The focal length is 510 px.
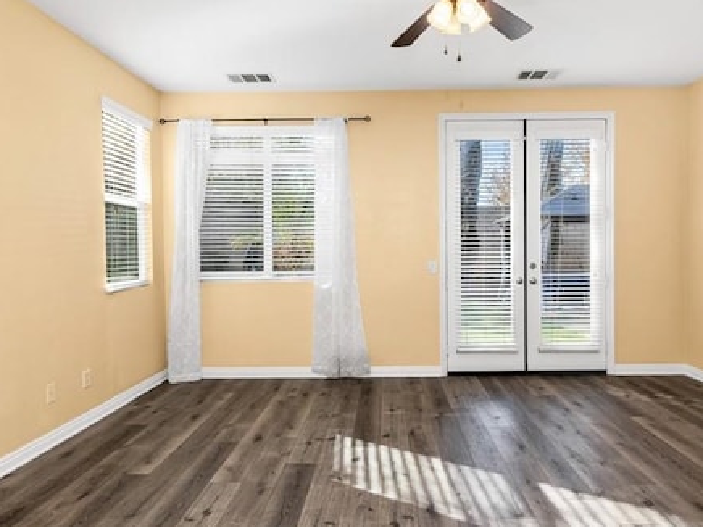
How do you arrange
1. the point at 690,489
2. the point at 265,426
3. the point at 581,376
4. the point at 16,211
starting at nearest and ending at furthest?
the point at 690,489
the point at 16,211
the point at 265,426
the point at 581,376

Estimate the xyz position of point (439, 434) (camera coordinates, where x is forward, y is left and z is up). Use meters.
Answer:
(3.45, -0.60, -1.16)

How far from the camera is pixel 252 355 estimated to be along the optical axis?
16.8 feet

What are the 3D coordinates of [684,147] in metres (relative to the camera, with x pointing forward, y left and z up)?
(4.77, -3.22, 1.12)

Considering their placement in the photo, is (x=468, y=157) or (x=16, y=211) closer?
(x=16, y=211)

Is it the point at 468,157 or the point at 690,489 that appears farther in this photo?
the point at 468,157

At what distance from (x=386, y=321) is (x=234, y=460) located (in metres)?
2.22

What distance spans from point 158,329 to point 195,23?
2.81m

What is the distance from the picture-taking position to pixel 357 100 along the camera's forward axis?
499 centimetres

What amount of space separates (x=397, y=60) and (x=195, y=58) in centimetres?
160

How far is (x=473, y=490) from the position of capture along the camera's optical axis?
2.62 meters

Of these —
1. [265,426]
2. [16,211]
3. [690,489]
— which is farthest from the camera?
[265,426]

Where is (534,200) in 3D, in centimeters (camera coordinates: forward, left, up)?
(489, -178, 61)

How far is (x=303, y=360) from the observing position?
5.06 metres

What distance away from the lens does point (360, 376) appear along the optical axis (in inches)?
195

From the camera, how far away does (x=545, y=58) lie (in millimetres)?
4052

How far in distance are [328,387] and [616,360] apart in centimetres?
280

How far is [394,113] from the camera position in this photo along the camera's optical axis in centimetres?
496

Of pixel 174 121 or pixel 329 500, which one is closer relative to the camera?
pixel 329 500

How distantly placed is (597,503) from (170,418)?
2.99m

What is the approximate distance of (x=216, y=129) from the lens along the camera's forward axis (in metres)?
5.09

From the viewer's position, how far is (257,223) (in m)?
5.13

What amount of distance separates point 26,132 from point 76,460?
2.00m
